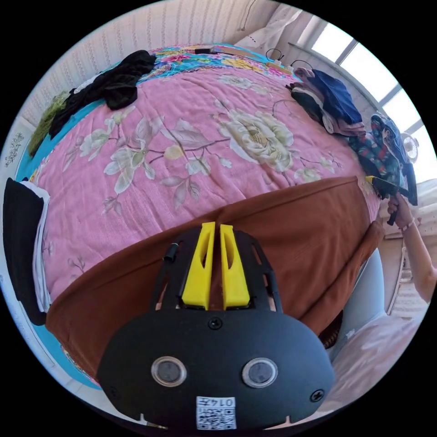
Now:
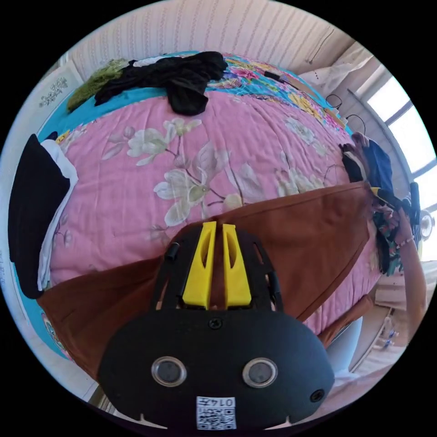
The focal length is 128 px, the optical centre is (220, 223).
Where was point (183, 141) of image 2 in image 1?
[122, 126]
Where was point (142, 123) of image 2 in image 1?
[88, 130]
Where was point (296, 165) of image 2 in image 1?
[235, 106]
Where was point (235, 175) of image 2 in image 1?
[171, 132]
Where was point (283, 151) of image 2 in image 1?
[217, 99]
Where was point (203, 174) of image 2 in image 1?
[141, 142]
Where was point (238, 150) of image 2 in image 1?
[170, 113]
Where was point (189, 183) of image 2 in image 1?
[130, 153]
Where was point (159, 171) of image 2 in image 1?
[106, 156]
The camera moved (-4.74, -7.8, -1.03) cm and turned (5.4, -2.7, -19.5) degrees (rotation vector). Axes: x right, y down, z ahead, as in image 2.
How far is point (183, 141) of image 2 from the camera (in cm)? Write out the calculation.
Same point in image 1: (122, 126)
Lens distortion: too large to triangulate
Depth by eye ~ 19.9 cm
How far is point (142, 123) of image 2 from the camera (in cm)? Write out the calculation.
Same point in image 1: (88, 130)
Lens distortion: too large to triangulate
Depth by eye ~ 19.0 cm
